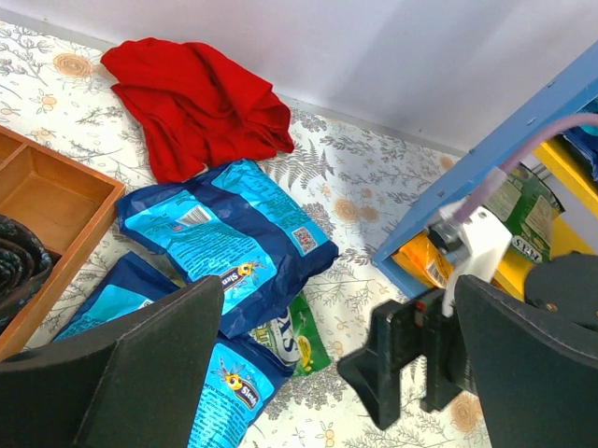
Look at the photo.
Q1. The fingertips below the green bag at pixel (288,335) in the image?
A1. No.

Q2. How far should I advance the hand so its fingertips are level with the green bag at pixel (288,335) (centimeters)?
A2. 10.4 cm in the pointing direction.

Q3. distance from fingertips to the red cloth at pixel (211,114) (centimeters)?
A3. roughly 41.0 cm

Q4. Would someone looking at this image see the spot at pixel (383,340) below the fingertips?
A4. Yes.

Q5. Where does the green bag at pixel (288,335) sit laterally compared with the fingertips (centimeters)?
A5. It comes to 6.0 cm to the left.

